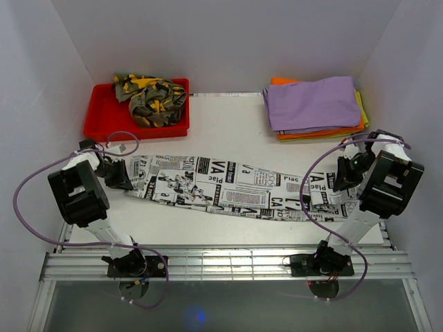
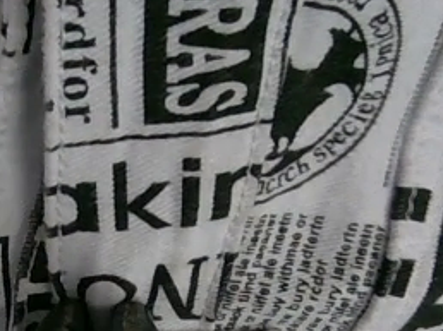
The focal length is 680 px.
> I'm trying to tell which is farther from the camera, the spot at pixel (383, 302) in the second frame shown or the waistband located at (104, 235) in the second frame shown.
the spot at pixel (383, 302) in the second frame shown
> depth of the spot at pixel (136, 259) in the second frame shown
13.8 centimetres
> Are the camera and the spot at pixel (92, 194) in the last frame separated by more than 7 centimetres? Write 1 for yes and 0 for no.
1
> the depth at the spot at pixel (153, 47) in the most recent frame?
11.7 centimetres
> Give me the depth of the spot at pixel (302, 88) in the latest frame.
13.6 centimetres
